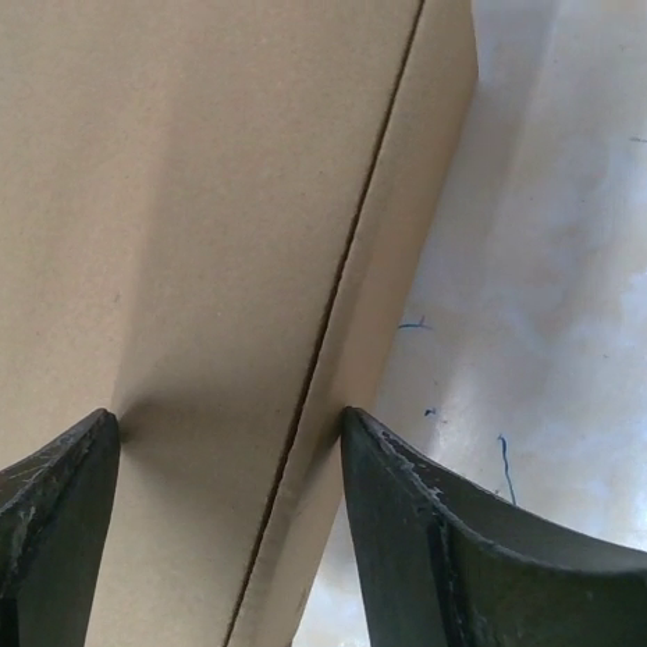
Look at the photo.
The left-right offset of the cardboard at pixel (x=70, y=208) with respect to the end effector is 43 mm left.
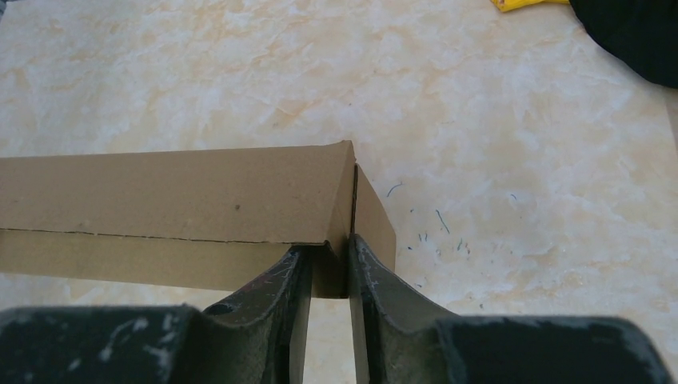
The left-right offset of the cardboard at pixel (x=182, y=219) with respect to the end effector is 63 mm left.
